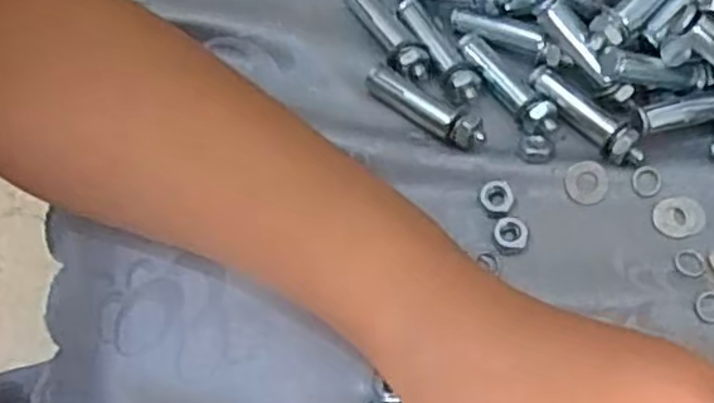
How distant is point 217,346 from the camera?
11.16 inches

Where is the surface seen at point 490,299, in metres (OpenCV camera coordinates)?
(0.036, 0.026, 0.207)

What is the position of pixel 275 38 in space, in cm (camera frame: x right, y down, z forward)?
(-3.4, -6.9, 33.8)

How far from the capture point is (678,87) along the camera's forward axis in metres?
0.301

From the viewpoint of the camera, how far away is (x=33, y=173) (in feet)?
0.955

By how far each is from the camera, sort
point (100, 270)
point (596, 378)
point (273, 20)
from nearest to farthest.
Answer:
1. point (596, 378)
2. point (100, 270)
3. point (273, 20)

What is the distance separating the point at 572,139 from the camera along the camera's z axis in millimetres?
307

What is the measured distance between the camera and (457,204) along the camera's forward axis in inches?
11.69

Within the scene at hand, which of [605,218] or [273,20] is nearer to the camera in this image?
[605,218]

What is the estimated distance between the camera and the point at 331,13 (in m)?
0.342

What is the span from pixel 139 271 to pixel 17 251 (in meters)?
0.959

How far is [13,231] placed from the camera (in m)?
1.172

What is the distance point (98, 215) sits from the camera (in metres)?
0.291

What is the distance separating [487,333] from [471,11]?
17.0 centimetres

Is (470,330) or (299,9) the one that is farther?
(299,9)

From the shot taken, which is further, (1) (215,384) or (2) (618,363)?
(1) (215,384)

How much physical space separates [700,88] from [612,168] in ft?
0.168

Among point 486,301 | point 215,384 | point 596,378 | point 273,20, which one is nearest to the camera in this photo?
point 596,378

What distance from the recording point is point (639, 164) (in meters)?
0.292

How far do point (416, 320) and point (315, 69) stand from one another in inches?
6.09

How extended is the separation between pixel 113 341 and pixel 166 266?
1.27 inches

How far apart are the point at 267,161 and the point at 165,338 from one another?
86mm

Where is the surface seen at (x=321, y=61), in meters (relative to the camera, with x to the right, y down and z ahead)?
(-0.014, -0.058, 0.330)
